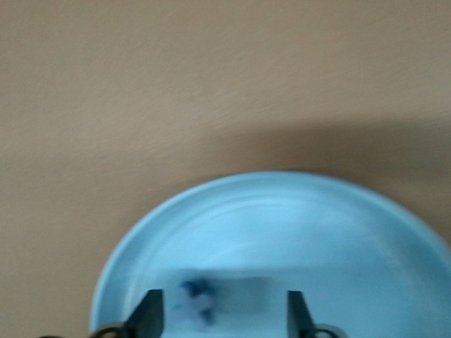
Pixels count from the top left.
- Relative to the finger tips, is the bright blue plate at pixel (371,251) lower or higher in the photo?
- higher
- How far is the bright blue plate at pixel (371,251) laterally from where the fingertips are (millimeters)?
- 77 mm to the right
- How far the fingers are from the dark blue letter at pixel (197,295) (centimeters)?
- roughly 2.1 cm
